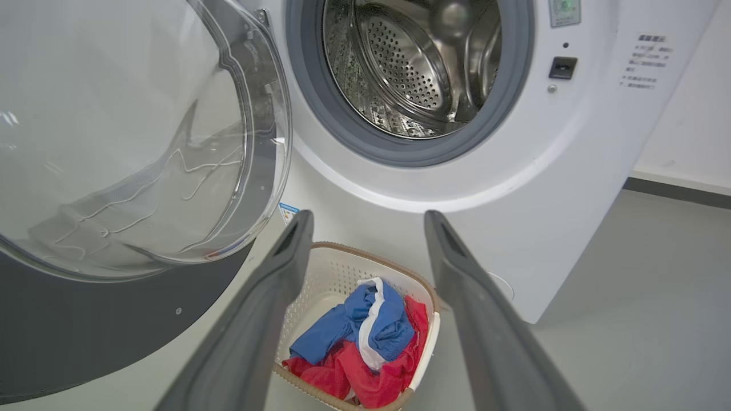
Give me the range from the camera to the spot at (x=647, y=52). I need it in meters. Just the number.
0.236

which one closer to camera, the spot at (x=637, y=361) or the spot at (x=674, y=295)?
spot at (x=637, y=361)

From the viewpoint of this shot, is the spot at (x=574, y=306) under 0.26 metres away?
no

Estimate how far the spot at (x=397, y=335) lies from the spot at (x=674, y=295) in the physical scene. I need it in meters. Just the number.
0.639

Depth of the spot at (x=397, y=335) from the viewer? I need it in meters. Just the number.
0.442

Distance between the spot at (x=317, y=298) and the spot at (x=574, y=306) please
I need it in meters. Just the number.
0.557

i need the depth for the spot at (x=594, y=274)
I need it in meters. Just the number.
0.641

